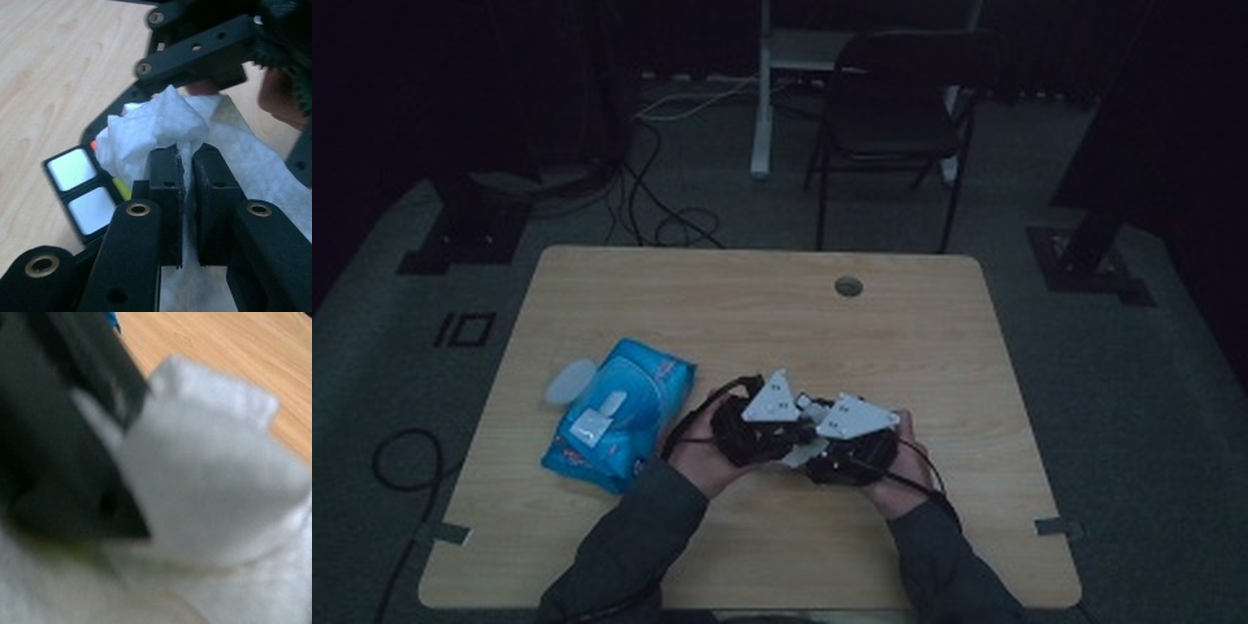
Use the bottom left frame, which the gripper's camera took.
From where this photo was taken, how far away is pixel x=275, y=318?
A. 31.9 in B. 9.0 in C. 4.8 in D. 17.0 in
D
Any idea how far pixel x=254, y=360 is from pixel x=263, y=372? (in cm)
1.7 cm
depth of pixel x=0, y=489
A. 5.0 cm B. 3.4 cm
A
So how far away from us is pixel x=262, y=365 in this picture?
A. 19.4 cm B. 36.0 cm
B
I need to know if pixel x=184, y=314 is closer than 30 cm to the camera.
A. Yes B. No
B
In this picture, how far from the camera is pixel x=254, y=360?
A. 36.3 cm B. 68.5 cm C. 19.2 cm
A
